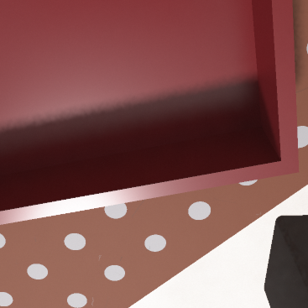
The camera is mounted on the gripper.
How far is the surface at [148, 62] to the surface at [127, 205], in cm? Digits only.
7.6
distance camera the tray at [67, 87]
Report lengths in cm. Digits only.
21.6
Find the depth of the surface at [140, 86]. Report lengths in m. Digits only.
0.218
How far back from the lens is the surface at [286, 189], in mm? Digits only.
251
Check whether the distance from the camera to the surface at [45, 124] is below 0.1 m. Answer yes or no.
no
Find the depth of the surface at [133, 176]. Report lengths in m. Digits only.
0.212
